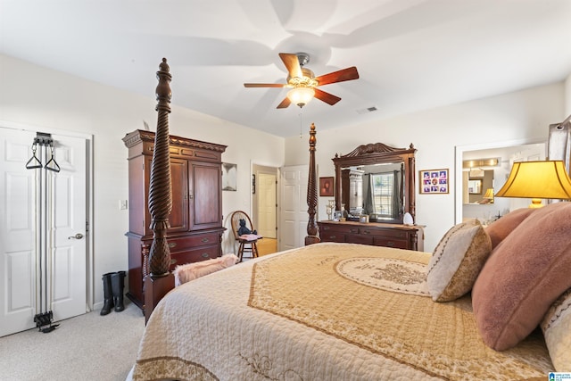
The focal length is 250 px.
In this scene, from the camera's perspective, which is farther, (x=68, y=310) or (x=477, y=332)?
(x=68, y=310)

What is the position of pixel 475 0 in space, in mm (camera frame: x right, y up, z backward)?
(1288, 1291, -1691)

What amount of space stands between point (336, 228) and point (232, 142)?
7.72 ft

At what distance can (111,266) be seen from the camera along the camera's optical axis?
2.97 meters

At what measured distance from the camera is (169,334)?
1.19 meters

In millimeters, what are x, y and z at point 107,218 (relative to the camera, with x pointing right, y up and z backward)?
(-2108, -328, -2949)

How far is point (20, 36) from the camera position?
6.79 feet

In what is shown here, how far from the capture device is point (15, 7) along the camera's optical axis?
1743 millimetres

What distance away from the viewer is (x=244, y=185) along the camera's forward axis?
4633 millimetres

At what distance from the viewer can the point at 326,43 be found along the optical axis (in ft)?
7.05

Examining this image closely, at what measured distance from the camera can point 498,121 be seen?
323cm

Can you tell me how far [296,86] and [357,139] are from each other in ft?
8.29

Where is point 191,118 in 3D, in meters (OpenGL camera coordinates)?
(-1.45, 1.11, -3.83)

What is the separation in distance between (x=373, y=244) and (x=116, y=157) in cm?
365

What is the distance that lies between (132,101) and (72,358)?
276 cm

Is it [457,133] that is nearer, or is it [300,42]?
[300,42]

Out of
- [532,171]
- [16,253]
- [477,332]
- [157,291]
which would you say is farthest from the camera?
[16,253]

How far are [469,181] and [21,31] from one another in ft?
17.7

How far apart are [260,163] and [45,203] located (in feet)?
10.6

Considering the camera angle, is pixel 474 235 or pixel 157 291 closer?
pixel 474 235

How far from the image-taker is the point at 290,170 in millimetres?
5297

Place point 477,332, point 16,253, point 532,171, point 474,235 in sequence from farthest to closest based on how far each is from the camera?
point 16,253, point 532,171, point 474,235, point 477,332

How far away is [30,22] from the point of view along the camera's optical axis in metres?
1.90
